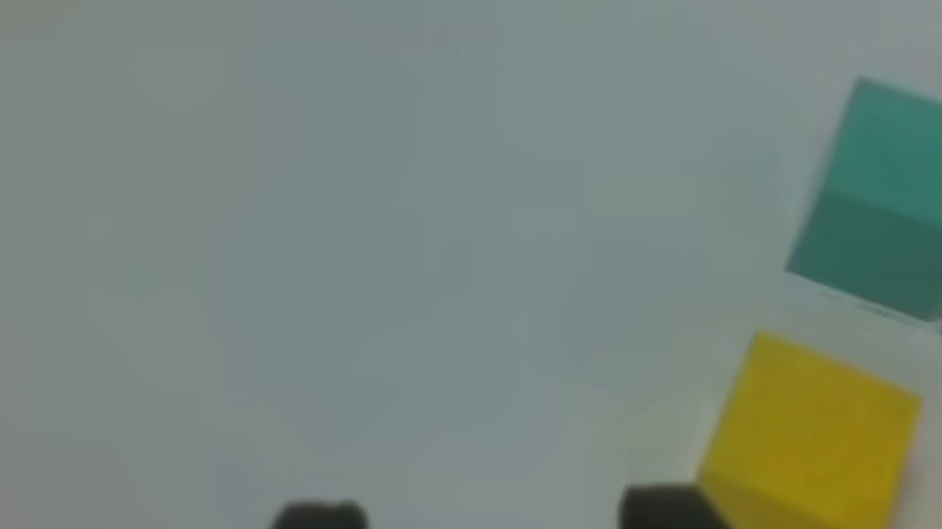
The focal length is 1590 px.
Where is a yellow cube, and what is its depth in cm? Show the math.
Position in the image: (809, 459)
Edges: (714, 436), (893, 510)
Apparent size = √((893 - 714)² + (510 - 436)²) = 194 px
True size ≈ 4.2 cm
Depth = focal length × true size / apparent size = 1590 × 4.2 / 194 = 34.4 cm
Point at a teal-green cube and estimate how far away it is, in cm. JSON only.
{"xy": [906, 200], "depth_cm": 40.6}
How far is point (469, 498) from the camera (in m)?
0.39
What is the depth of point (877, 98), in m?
0.42
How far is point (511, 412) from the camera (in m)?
0.40
